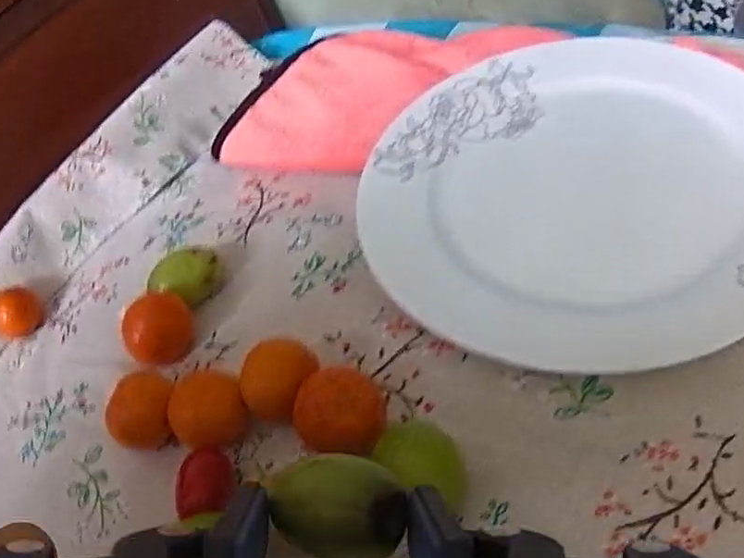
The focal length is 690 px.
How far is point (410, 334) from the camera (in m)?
0.263
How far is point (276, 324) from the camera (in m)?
0.295
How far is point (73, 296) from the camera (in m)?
0.378
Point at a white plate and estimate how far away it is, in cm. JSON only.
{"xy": [587, 202], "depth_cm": 26.9}
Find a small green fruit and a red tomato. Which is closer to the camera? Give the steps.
Small green fruit: at (192, 273), depth ~ 31.2 cm
Red tomato: at (206, 474), depth ~ 24.0 cm
Compare the depths: 24.0 < 31.2
Closer: red tomato
